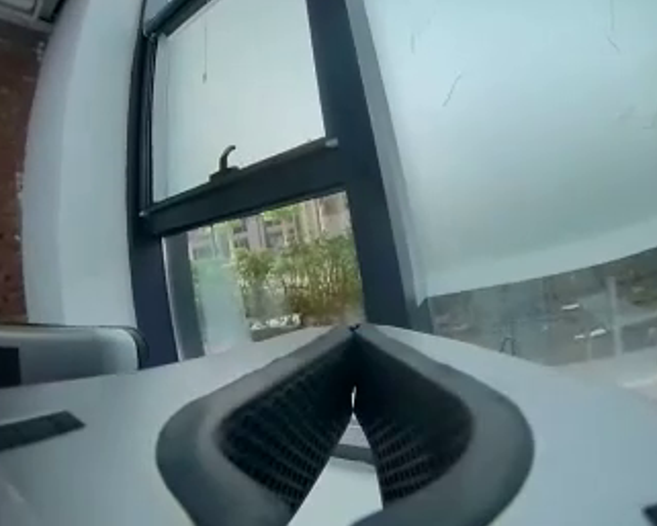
The spot at (459,283) lies at roughly 56.8 cm from the camera.
Measured from the camera, the spot at (220,312) is 98.6 cm away.
A straight line from the spot at (600,62) to the spot at (631,166) would be 19.9 cm long.
The camera depth at the spot at (305,269) is 77.5 cm.
Of the spot at (631,166) and the spot at (482,342), the one sitting further away is the spot at (482,342).
The direct distance between the spot at (389,248) and the spot at (459,283) works out to 16.4 cm.
From where the picture was taken, the spot at (600,62) is about 34.3 cm away.
The spot at (389,248) appears at a camera distance of 52.3 cm.
